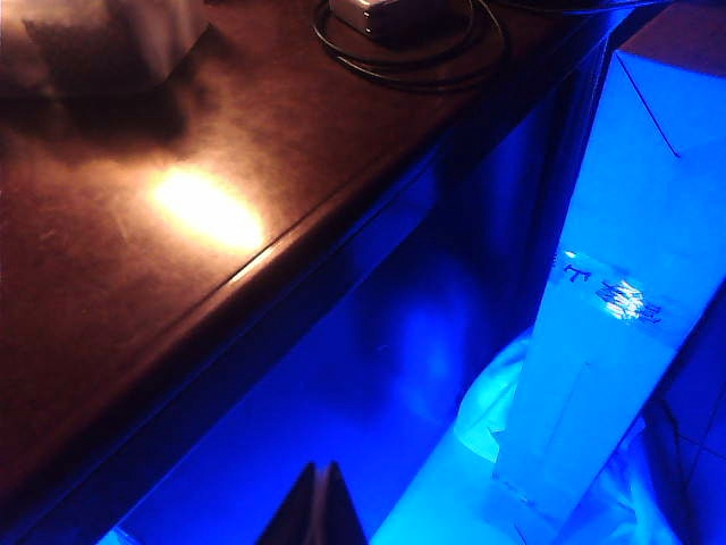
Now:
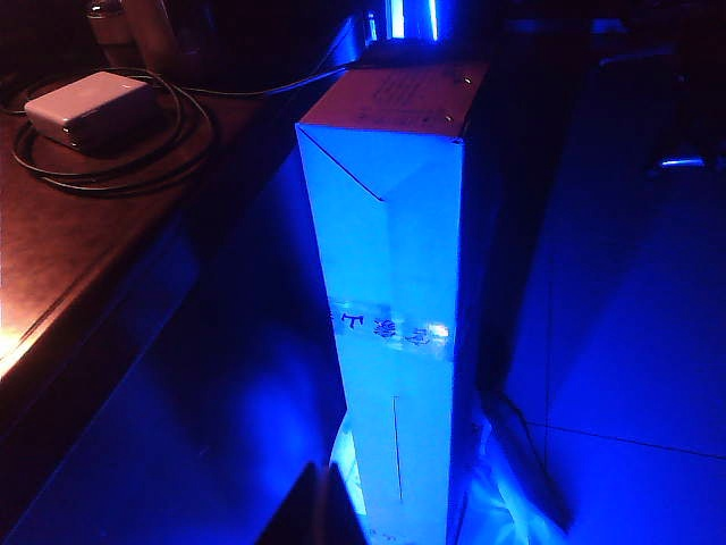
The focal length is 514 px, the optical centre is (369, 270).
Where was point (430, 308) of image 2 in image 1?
[677, 287]
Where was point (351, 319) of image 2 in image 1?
[575, 272]
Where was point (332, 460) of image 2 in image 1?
[466, 398]
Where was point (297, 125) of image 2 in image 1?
[616, 52]
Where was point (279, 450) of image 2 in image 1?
[434, 370]
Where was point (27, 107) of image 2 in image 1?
out of view
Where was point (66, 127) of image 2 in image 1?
[367, 11]
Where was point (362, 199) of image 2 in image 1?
[656, 149]
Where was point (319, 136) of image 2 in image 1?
[635, 69]
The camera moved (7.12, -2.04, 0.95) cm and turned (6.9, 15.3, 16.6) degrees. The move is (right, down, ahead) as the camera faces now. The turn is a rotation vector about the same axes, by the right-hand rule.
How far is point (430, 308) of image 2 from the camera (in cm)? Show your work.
Match in image 1: (677, 287)
Lens distortion: small
Corrected for the turn = (677, 287) rotated by (-6.9, -15.3, -16.6) degrees = (516, 283)
Disparity in x = 516 - 430 = 86 px
Pixels from centre = 516 - 369 = 147 px
Depth = (focal length · move right - pixels from centre · move ahead) / disparity = (514 · 7.12 - 147 · 0.95) / 86 = (3659.68 - 139.65) / 86 = 3520.03 / 86 = 40.9 cm
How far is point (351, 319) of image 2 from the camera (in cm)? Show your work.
Match in image 1: (575, 272)
Lens distortion: small
Corrected for the turn = (575, 272) rotated by (-6.9, -15.3, -16.6) degrees = (431, 295)
Disparity in x = 431 - 351 = 80 px
Pixels from centre = 431 - 369 = 62 px
Depth = (focal length · move right - pixels from centre · move ahead) / disparity = (514 · 7.12 - 62 · 0.95) / 80 = (3659.68 - 58.9) / 80 = 3600.78 / 80 = 45.0 cm
